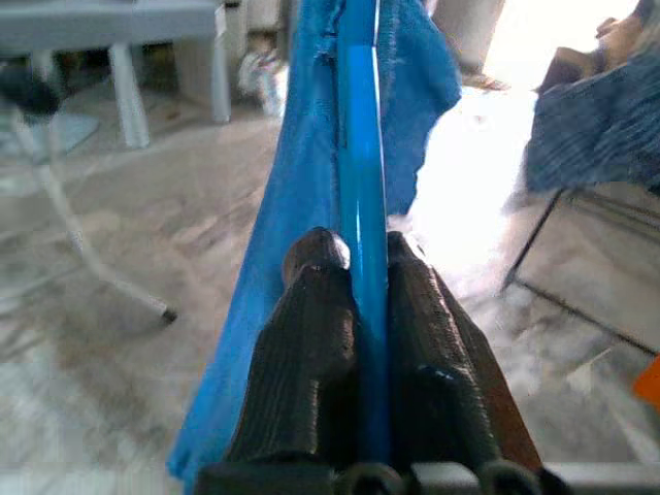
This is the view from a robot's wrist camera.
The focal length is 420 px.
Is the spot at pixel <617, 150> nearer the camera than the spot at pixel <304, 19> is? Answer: no
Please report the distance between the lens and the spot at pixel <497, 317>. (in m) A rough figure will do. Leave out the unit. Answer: 1.15
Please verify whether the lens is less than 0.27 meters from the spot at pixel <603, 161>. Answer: no
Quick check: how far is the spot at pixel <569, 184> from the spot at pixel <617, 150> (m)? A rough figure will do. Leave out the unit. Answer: 0.08
